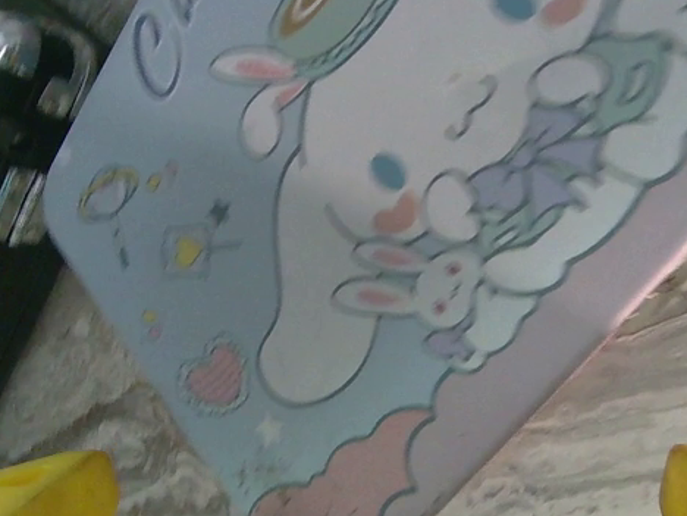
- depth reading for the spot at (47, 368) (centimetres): 28.1
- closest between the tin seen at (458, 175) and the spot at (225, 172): tin seen at (458, 175)
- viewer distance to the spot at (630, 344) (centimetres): 14.6
